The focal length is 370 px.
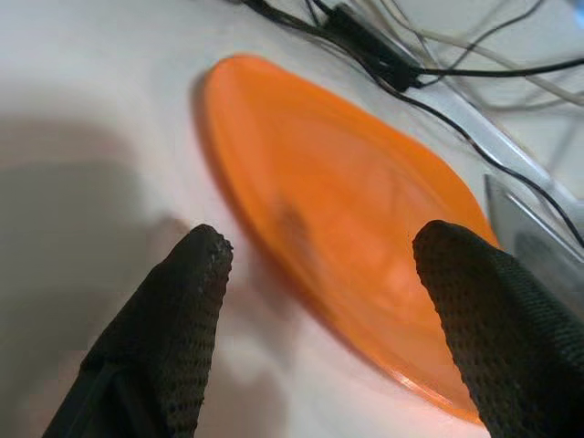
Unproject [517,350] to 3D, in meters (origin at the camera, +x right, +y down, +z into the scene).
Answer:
(0.037, 0.021, 0.061)

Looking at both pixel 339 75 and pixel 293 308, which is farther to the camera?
pixel 339 75

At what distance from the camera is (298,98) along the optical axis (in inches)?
9.84

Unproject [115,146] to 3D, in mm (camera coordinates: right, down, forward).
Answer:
(-73, -31, 149)

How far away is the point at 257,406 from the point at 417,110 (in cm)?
43.2

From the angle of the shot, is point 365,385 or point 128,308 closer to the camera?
point 128,308

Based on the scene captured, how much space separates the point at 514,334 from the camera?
0.204ft

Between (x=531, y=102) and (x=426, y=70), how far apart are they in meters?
0.148

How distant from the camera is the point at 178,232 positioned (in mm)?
140

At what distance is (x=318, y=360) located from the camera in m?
0.138

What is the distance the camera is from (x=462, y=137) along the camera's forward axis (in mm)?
492

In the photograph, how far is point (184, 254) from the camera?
0.081 meters

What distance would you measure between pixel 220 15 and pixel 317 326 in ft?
0.875

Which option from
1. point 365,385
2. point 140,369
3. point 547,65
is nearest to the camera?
point 140,369

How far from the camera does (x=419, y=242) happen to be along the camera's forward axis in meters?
0.102

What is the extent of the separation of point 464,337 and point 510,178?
50.8cm

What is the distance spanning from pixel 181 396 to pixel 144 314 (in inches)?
0.61

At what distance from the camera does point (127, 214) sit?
13.2 cm

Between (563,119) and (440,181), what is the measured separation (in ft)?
0.980

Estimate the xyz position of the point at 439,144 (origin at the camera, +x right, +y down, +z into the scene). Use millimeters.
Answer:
(168, -91, 429)

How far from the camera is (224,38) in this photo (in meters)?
0.274

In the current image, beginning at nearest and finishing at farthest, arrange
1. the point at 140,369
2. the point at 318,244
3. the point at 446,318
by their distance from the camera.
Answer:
the point at 140,369 < the point at 446,318 < the point at 318,244

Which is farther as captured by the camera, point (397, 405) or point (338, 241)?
point (338, 241)
